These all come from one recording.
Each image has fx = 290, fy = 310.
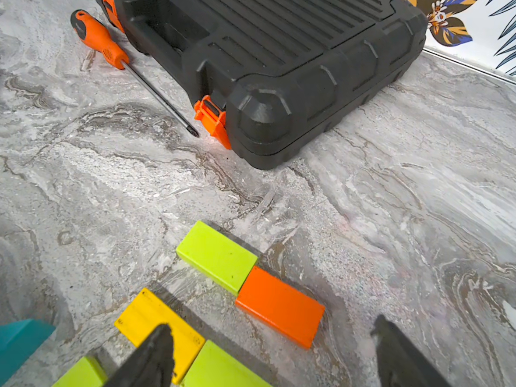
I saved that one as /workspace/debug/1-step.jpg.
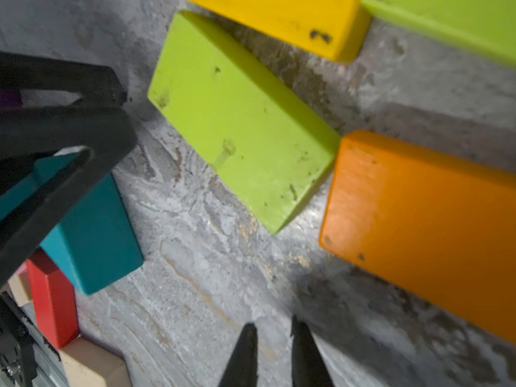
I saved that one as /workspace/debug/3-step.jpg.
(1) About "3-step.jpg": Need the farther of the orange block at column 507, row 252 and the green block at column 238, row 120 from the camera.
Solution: Looks like the green block.
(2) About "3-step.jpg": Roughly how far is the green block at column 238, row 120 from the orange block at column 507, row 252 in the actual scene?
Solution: About 66 millimeters, straight-line.
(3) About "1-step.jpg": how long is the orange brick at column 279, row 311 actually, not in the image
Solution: I'd say 61 millimeters.
